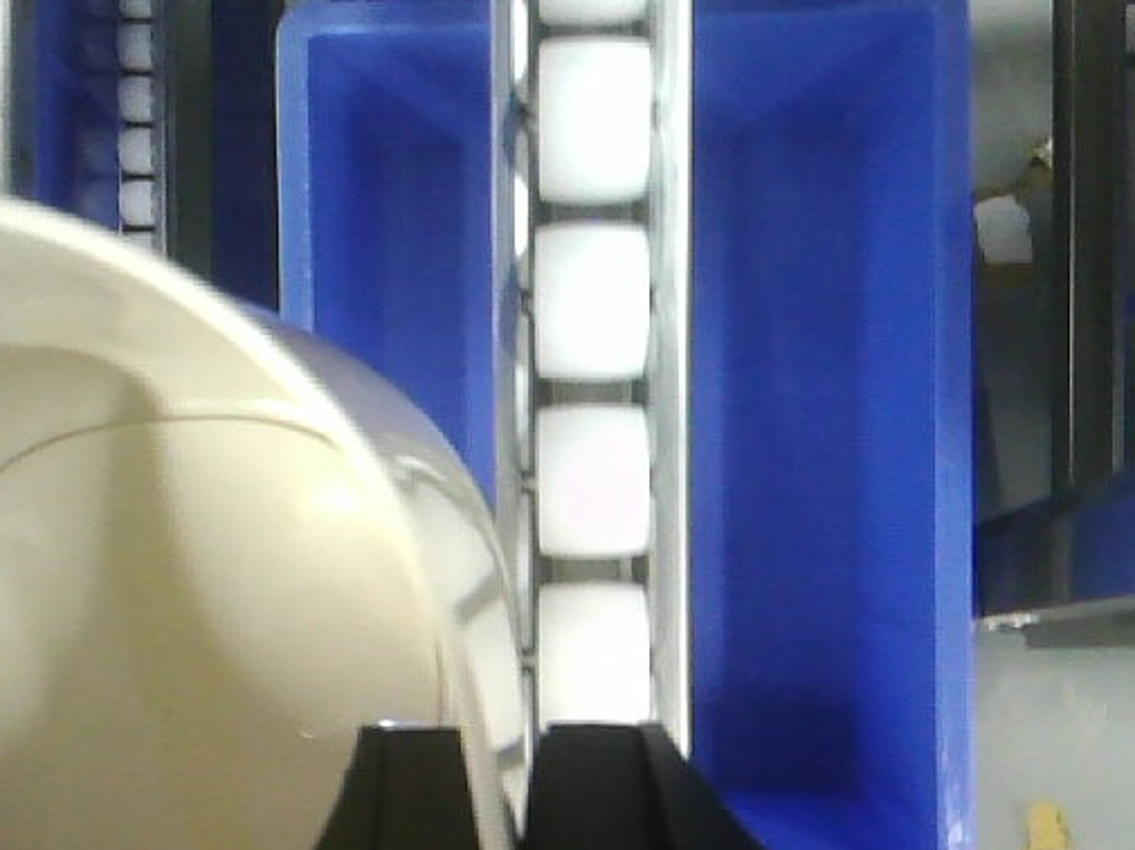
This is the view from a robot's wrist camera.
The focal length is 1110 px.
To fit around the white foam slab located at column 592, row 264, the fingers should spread 2.3cm.
